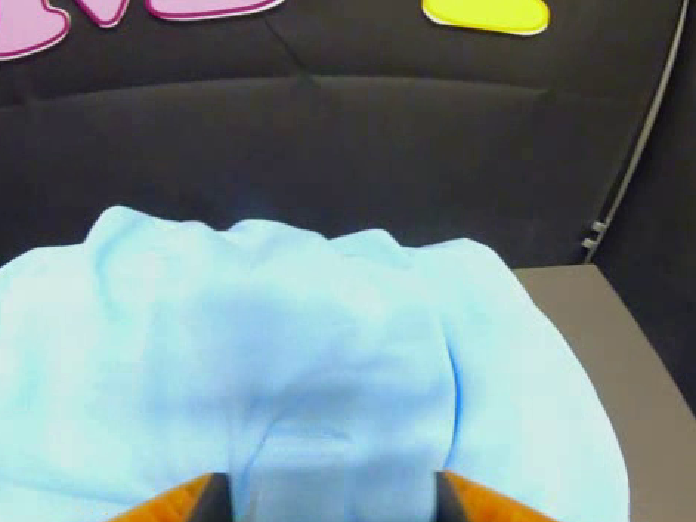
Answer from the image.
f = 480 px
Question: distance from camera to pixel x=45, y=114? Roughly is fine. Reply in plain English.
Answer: 45 centimetres or so.

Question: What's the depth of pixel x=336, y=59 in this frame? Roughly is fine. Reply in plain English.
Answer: Its depth is about 48 centimetres.

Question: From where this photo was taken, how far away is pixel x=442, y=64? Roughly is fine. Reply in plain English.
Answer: Pixel x=442, y=64 sits about 49 centimetres away.

